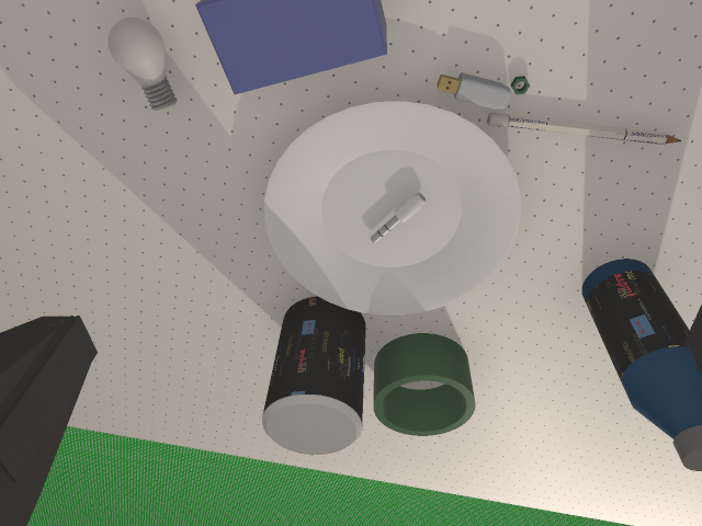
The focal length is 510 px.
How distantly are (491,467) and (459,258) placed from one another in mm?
335

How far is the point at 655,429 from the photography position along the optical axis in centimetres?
53.7

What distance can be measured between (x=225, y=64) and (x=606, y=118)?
0.24m

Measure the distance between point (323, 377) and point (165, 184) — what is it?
0.18m

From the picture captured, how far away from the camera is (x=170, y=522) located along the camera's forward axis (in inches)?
89.08

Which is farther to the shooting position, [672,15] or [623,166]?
[623,166]

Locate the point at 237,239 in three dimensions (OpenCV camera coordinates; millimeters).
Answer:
(-90, -19, 403)

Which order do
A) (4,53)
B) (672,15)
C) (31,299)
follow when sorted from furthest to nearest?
(31,299) > (4,53) > (672,15)

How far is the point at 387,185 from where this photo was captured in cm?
36.1

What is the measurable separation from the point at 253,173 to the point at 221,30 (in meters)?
0.13

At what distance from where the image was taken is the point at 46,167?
0.37 m

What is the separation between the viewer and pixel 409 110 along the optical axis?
12.24 inches

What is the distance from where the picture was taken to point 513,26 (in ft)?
0.96

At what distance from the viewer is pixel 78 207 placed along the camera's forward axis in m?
0.39

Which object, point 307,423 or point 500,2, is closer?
point 500,2

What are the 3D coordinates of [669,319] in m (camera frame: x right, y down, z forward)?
(0.221, 0.039, 0.344)

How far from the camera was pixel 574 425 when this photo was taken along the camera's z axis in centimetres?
54.0
